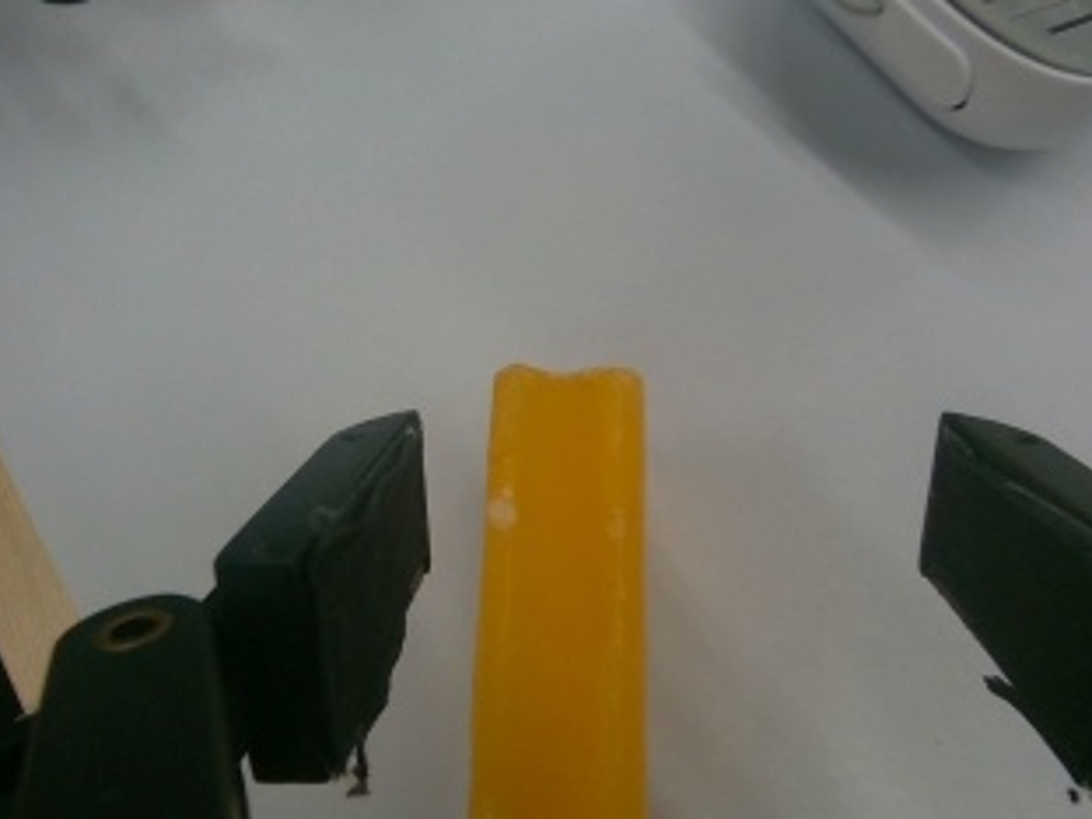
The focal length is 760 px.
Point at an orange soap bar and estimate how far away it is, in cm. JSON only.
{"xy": [558, 680], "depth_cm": 12.3}
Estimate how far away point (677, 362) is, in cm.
21.2
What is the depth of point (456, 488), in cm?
20.5
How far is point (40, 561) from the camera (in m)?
0.202
